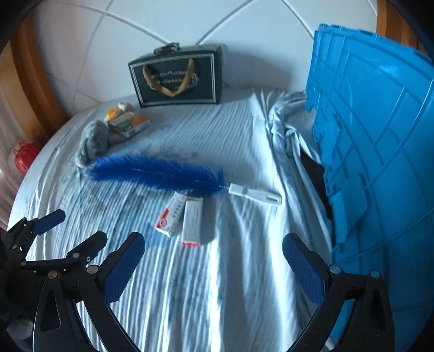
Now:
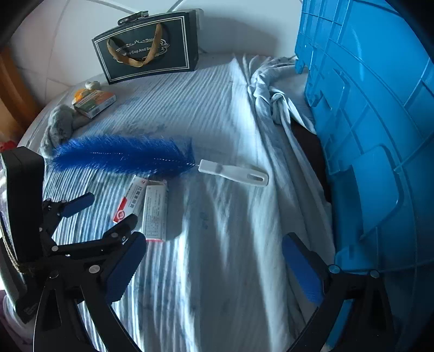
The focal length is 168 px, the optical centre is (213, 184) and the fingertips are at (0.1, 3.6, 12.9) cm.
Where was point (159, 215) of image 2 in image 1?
[197, 224]
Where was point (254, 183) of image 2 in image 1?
[271, 203]
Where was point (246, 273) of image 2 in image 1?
[263, 272]
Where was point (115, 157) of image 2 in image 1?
[156, 175]
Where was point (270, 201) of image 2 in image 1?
[283, 217]
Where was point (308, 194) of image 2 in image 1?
[312, 212]
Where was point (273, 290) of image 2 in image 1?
[284, 284]
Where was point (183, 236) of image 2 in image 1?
[215, 241]
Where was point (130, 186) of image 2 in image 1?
[171, 200]
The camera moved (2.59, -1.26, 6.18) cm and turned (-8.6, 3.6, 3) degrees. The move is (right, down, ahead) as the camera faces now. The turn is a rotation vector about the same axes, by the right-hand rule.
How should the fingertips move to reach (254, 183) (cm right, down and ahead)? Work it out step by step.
Match in image 1: (271, 203)
Lens distortion: small
With the camera's turn undone = (271, 203) rotated by (8.6, -3.6, -3) degrees = (259, 175)
Shift in y = 175 - 183 = -8 px, too small to triangulate
Depth by eye ≈ 20.5 cm
Right of the camera = (x - centre x) × depth / focal length = (254 - 213) × 20.5 / 168 = 5.0 cm
Down from the camera = (y - centre y) × depth / focal length = (183 - 184) × 20.5 / 168 = -0.1 cm
From the fingertips = (right, down, depth) - fingertips = (5.0, -0.1, 20.5) - (0.1, 3.6, 12.9) = (4.9, -3.7, 7.6) cm
Between the fingers? no
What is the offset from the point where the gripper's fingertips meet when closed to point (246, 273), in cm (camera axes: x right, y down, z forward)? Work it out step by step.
Match in image 1: (263, 272)
Lens distortion: noticeable, but triangulation still works here
With the camera's turn undone = (263, 272) rotated by (8.6, -3.6, -3) degrees = (253, 239)
Shift in y = 239 - 273 = -34 px
Pixels from centre = 239 - 184 = 55 px
Depth = (focal length × move down - pixels from centre × move ahead) / shift = (168 × (-1.26) - 55 × 6.18) / (-34) = (-211.68 - 339.9) / (-34) = -551.58 / (-34) = 16.2 cm
Right of the camera ≈ 3.6 cm
Down from the camera ≈ 9.7 cm
From the fingertips = (right, down, depth) - fingertips = (3.6, 9.7, 16.2) - (0.1, 3.6, 12.9) = (3.5, 6.1, 3.3) cm
Between the fingers? no
